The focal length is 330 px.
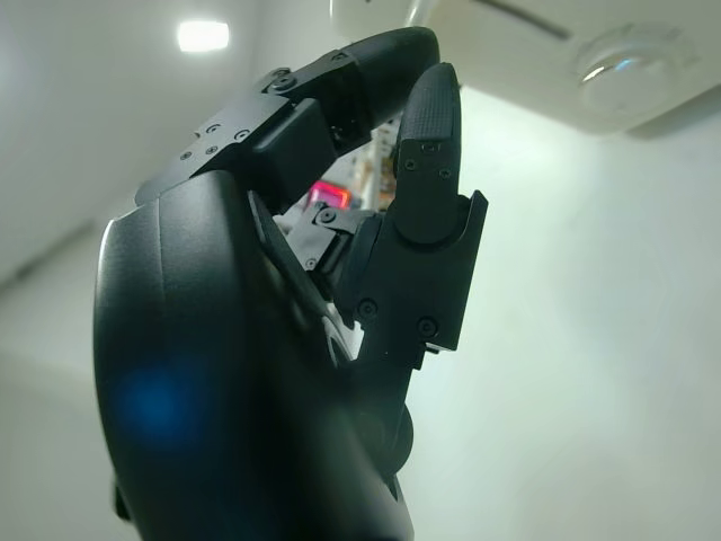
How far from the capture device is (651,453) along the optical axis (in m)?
0.124

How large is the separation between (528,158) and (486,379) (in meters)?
0.171

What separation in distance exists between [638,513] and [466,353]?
0.524ft

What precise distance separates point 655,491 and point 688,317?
6.6 cm

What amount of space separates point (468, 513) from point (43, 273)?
2.255 m

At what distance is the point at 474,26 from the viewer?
0.130m

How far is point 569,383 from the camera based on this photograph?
172 mm

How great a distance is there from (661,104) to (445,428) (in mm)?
265

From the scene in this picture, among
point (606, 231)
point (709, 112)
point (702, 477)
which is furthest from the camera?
point (606, 231)

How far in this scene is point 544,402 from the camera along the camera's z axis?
186 millimetres

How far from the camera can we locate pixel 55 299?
1.683 metres

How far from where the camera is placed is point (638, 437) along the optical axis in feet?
0.430

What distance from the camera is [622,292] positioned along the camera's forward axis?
0.509ft

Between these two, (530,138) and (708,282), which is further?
(530,138)

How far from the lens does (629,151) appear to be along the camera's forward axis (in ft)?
0.554

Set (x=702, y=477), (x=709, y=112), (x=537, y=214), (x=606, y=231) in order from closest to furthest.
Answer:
(x=702, y=477) → (x=709, y=112) → (x=606, y=231) → (x=537, y=214)

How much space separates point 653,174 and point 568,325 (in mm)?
84

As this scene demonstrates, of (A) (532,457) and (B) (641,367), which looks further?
(A) (532,457)

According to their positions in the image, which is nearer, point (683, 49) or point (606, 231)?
point (683, 49)

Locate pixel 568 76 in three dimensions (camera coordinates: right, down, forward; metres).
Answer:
(0.090, -0.077, 0.138)

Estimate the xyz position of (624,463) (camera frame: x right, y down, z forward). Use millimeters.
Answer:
(111, 83, 134)

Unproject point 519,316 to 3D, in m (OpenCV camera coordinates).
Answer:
(0.113, 0.037, 0.225)

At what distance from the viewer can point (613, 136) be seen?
0.594ft
